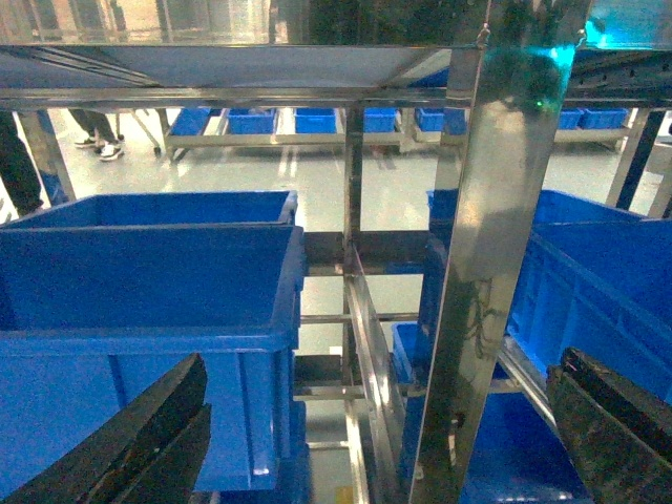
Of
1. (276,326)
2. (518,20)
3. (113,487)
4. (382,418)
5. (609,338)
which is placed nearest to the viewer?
(113,487)

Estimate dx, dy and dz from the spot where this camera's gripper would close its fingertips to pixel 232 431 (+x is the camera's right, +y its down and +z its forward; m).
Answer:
(-0.107, 0.125, 0.270)

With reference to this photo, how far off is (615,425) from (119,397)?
355 millimetres

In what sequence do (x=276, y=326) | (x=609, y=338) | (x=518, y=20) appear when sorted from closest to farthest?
(x=518, y=20), (x=276, y=326), (x=609, y=338)

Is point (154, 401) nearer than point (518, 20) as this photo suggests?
Yes

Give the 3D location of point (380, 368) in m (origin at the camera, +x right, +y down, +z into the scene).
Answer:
(0.048, 0.147, 0.591)

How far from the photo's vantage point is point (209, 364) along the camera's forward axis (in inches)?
13.14

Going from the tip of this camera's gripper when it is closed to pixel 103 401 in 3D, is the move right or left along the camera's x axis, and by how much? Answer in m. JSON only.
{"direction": "left", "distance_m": 0.205}

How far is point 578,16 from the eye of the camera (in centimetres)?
14.5

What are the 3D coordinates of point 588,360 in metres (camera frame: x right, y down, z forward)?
(0.053, 0.022, 0.093)

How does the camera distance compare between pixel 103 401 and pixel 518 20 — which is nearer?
pixel 518 20

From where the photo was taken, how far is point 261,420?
1.214 ft

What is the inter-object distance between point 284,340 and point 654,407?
10.42 inches

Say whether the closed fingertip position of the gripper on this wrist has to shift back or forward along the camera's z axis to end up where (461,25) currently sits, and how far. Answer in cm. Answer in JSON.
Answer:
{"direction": "forward", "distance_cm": 4.6}

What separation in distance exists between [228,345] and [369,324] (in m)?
0.418

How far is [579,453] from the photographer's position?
91 mm

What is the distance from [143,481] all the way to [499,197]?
0.161m

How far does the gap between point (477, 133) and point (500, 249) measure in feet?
0.186

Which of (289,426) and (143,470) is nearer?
(143,470)

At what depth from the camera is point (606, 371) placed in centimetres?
9.0

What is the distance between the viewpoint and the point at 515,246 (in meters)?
0.193

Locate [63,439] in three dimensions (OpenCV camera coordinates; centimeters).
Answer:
(-24.5, 15.4, 36.7)

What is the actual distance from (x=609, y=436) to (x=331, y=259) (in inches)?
37.33

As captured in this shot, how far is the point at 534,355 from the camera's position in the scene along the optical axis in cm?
56.6

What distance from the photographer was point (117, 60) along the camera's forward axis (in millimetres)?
250

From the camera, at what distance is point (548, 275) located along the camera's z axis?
0.515 meters

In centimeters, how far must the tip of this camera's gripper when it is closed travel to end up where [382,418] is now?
44.8
